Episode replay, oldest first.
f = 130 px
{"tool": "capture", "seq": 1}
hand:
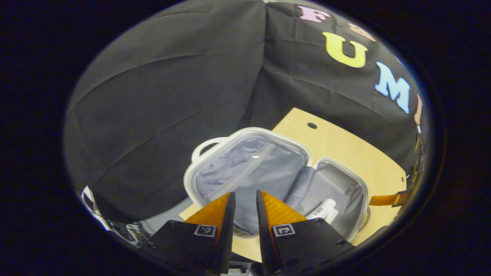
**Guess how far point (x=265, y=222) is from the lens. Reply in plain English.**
About 7.5 cm from the camera.

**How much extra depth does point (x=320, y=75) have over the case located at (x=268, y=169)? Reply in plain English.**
Point (x=320, y=75) is farther by 33.0 cm.

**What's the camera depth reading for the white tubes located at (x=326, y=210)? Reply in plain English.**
Roughly 20.2 cm from the viewpoint.

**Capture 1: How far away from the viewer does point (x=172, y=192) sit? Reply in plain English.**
Point (x=172, y=192) sits about 81.3 cm away.

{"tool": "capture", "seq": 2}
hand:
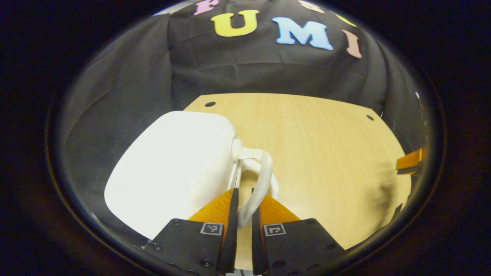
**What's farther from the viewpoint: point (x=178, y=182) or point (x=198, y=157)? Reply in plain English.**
Point (x=198, y=157) is further away.

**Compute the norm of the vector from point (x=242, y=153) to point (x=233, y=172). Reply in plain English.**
3.2 cm

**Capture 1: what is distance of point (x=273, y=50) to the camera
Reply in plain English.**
Roughly 73.5 cm.

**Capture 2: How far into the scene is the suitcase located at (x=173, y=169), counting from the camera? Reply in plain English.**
The depth is 13.0 cm.

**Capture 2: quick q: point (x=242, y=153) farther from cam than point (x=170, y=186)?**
Yes

